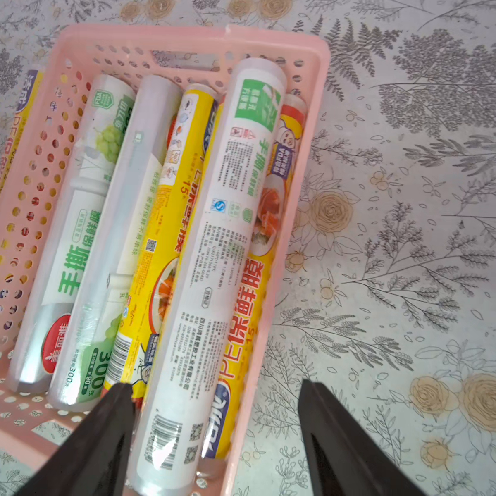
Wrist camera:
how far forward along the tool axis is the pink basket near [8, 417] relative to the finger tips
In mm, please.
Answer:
Close to 79 mm.
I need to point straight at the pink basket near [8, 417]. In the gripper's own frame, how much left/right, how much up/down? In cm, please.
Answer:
Move the gripper 16.8 cm left and 13.1 cm down.
